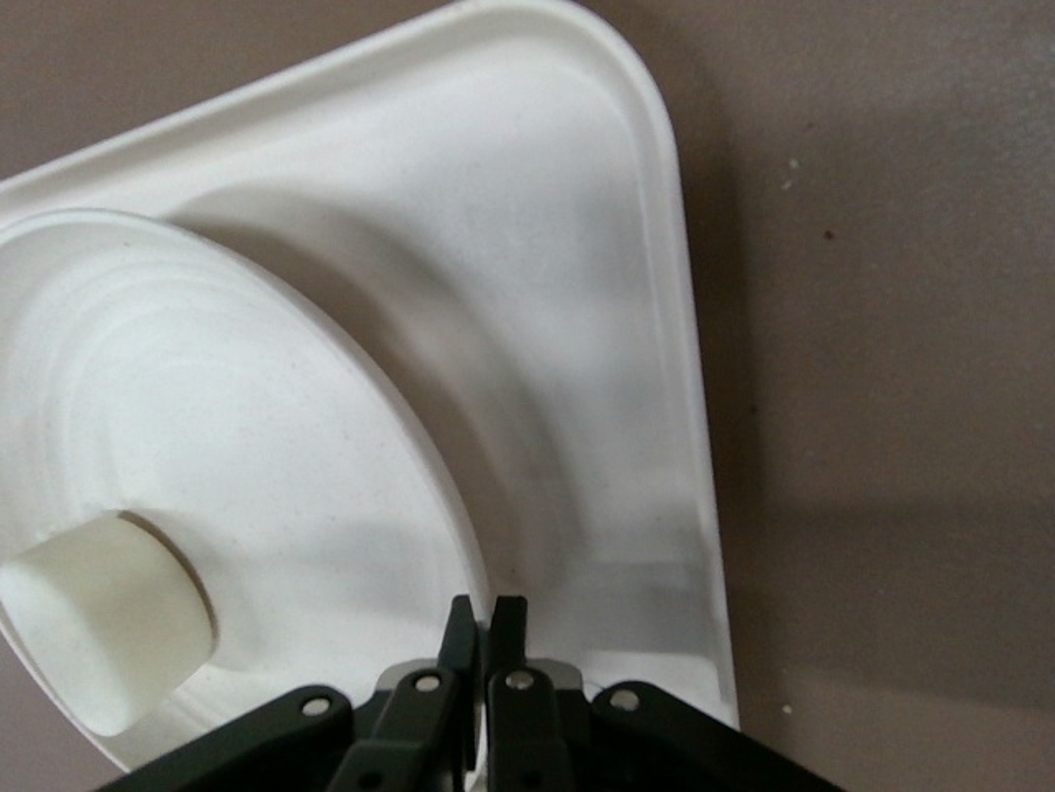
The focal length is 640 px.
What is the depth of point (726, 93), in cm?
11.7
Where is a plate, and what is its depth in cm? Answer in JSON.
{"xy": [215, 447], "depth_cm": 19.2}
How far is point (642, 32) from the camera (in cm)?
12.0
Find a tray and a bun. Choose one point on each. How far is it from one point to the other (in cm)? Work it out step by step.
Tray: at (561, 296), depth ~ 13.9 cm
Bun: at (99, 614), depth ~ 18.8 cm
Gap in the image plane ~ 16.0 cm
Depth gap = 18.8 - 13.9 = 4.9 cm
Distance = sqrt(gap in the image plane**2 + depth gap**2) = sqrt(16.0**2 + 4.9**2) = 16.7 cm
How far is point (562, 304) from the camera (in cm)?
13.9
